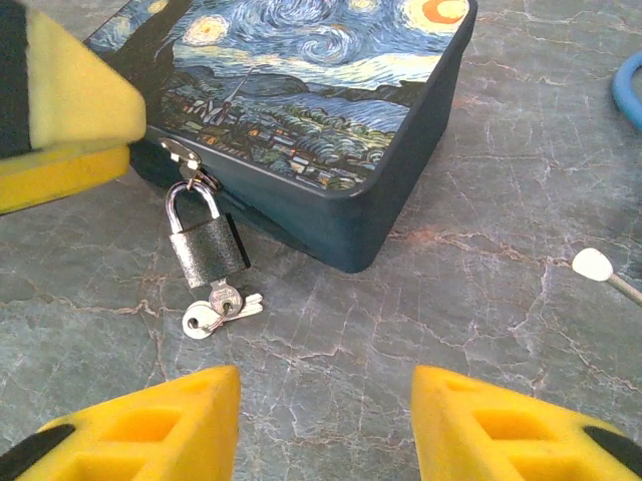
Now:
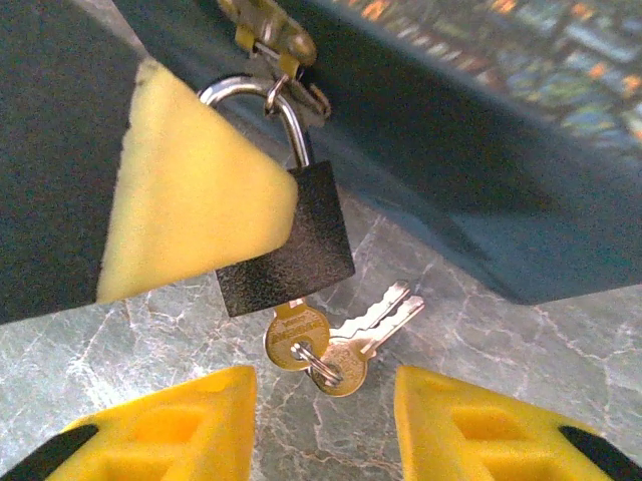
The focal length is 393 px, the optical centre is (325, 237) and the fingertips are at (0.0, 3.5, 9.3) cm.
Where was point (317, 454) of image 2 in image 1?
[296, 440]
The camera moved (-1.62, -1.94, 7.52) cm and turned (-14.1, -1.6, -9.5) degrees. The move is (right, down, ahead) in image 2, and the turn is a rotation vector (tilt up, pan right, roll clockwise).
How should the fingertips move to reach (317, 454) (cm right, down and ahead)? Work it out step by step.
In image 1: (296, 440)
Lens distortion: small
With the camera's turn undone = (296, 440) rotated by (14.1, 1.6, 9.5) degrees = (286, 324)
Parallax in y = 324 − 454 = -130 px
Pixels from centre = 324 − 237 = 87 px
Depth = (focal length × move down − pixels from centre × move ahead) / parallax = (393 × (-1.94) − 87 × 7.52) / (-130) = (-762.42 − 654.24) / (-130) = -1416.66 / (-130) = 10.9 cm
Right of the camera = (x − centre x) × depth / focal length = (317 − 325) × 10.9 / 393 = -0.2 cm
Down from the camera = (y − centre y) × depth / focal length = (454 − 237) × 10.9 / 393 = 6.0 cm
From the fingertips = (right, down, depth) − fingertips = (-0.2, 6.0, 10.9) − (0.0, 3.5, 9.3) = (-0.2, 2.5, 1.6) cm
Between the fingers? no
